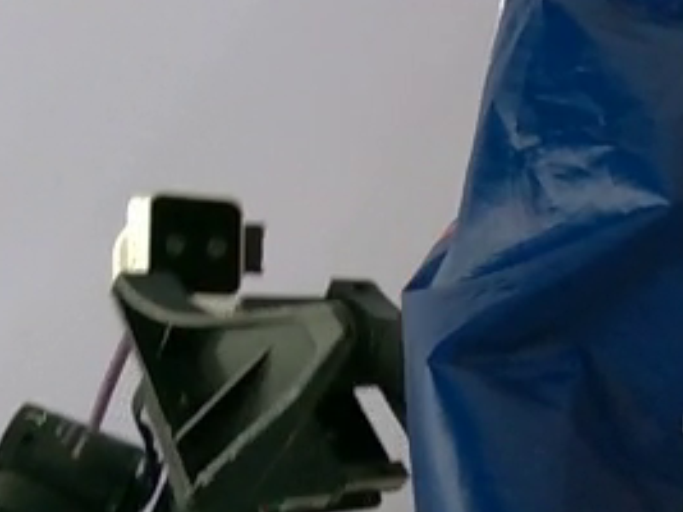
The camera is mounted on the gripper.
1. Note to self: check how much farther pixel (438,198) is from the camera than pixel (136,231). Use a full sentence.
How much farther pixel (438,198) is than pixel (136,231) from the camera: 36.1 cm.
2. Estimate depth: pixel (323,441). Tell me briefly.
The distance from the camera to pixel (323,441) is 34.3 cm.
3. Does the camera see pixel (668,244) at a greater distance than pixel (37,121)? Reply YES or NO.
NO
4. How far into the scene is pixel (203,3), counting from the camera? Use a full sentence.
Relative to the camera, pixel (203,3) sits at a depth of 77.6 cm.
5. What is the true 3D distance from pixel (438,198) to pixel (203,3)? Use a full sentence.
A straight line from pixel (438,198) to pixel (203,3) would be 21.8 cm long.
6. Tell me the distance from the viewpoint to pixel (182,326). Tell me briefly.
The photo places pixel (182,326) at a depth of 35.1 cm.
7. Estimate the real-world distance between pixel (37,121) and pixel (668,244). Tell me briefly.
The Euclidean distance from pixel (37,121) to pixel (668,244) measures 72.5 cm.
